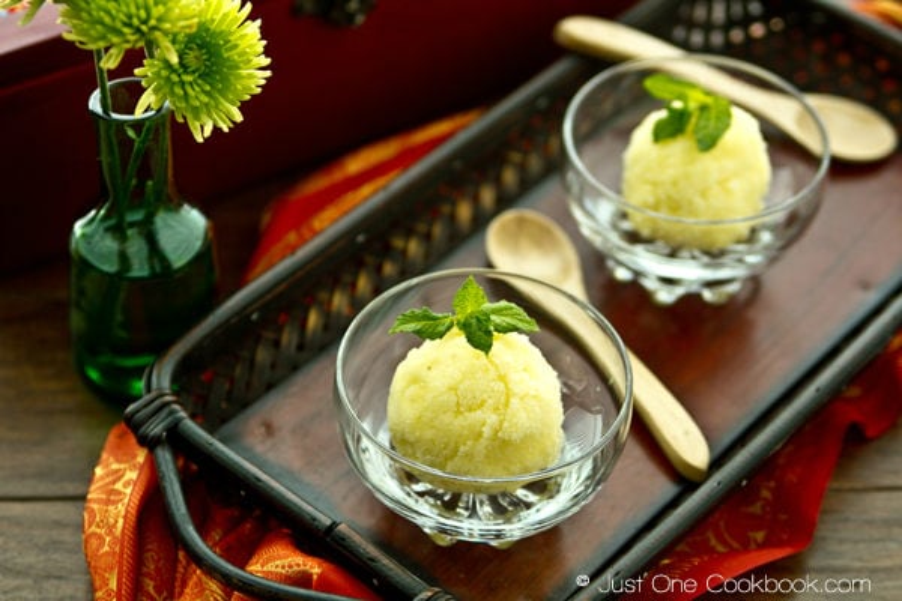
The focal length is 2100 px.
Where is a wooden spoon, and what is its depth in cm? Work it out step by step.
Position in the image: (777, 108)
Edge pixels: (561, 21), (895, 147)
Apparent size = sqrt((895 - 561)^2 + (147 - 21)^2) = 357 px
Actual size ≈ 13.7 cm
Depth = focal length * actual size / apparent size = 2100 * 13.7 / 357 = 80.6 cm
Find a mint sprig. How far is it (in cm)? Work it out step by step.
Position in the image: (468, 319)
Edge pixels: (396, 320), (531, 317)
Apparent size = sqrt((531 - 396)^2 + (320 - 317)^2) = 135 px
Actual size ≈ 4.2 cm
Depth = focal length * actual size / apparent size = 2100 * 4.2 / 135 = 65.3 cm
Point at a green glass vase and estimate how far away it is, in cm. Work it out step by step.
Position in the image: (136, 250)
Edge pixels: (130, 400), (139, 81)
Apparent size = sqrt((139 - 130)^2 + (400 - 81)^2) = 319 px
Actual size ≈ 10.6 cm
Depth = focal length * actual size / apparent size = 2100 * 10.6 / 319 = 69.8 cm
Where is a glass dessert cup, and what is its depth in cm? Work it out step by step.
Position in the image: (471, 495)
Edge pixels: (339, 413), (630, 410)
Apparent size = sqrt((630 - 339)^2 + (413 - 410)^2) = 291 px
Actual size ≈ 9.4 cm
Depth = focal length * actual size / apparent size = 2100 * 9.4 / 291 = 67.8 cm
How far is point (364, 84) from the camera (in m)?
0.82
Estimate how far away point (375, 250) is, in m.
0.75
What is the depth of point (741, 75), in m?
0.80
